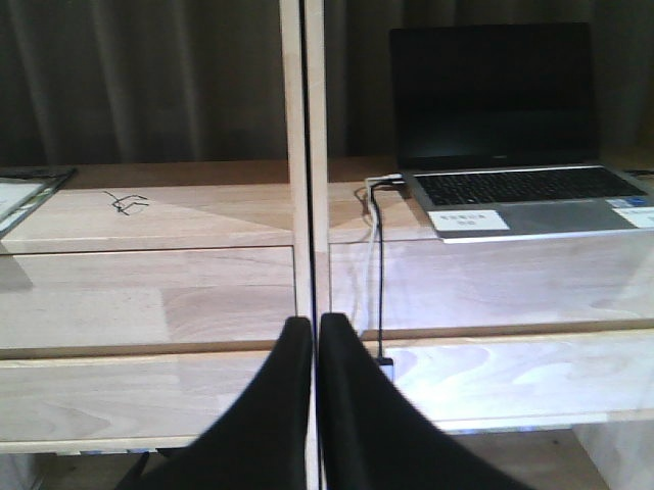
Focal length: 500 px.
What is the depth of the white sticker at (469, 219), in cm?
57.7
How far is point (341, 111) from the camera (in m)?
0.901
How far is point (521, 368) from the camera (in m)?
0.695
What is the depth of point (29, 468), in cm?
101.1
